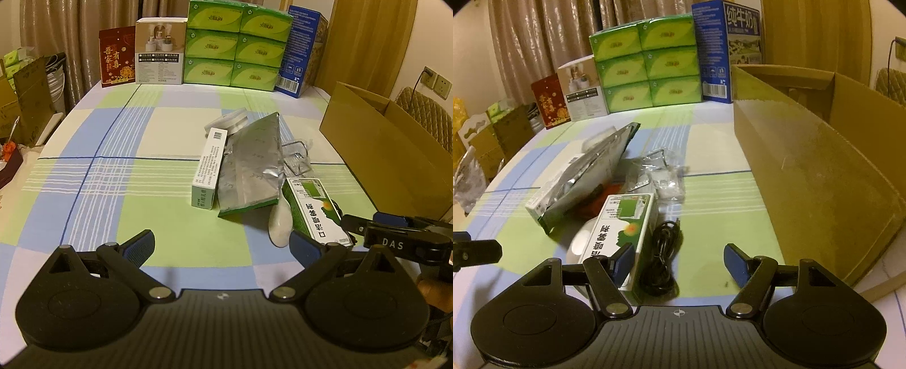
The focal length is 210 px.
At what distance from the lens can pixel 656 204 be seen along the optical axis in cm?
23.9

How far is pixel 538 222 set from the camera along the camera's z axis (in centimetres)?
17.6

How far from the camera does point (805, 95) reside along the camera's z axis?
30.4 cm

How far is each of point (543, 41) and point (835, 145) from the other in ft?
5.967

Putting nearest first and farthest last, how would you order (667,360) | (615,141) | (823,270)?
1. (667,360)
2. (823,270)
3. (615,141)

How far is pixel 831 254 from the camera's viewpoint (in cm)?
9.2

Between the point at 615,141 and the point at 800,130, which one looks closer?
the point at 800,130

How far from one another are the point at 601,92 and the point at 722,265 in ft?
1.787

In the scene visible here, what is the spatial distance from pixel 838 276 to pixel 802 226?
0.179ft

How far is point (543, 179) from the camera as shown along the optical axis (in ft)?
1.141

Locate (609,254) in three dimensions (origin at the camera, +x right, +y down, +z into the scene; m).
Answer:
(-0.060, 0.049, 0.172)

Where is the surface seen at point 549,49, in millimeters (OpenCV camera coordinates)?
(-972, -1101, 1086)

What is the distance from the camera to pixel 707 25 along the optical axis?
0.390m

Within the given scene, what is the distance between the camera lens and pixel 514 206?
11.79 inches

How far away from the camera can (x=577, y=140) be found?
1.504 ft

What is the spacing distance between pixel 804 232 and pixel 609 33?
22.58 inches

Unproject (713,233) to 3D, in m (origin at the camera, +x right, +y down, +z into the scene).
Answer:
(0.036, 0.038, 0.216)

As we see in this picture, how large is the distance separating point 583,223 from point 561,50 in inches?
62.19

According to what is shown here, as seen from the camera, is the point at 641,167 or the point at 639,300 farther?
the point at 641,167

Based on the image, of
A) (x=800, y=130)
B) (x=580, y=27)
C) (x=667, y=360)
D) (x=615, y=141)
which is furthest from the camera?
(x=580, y=27)

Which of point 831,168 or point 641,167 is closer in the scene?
point 831,168

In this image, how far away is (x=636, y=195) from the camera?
231mm

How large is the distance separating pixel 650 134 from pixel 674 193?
19.6 cm
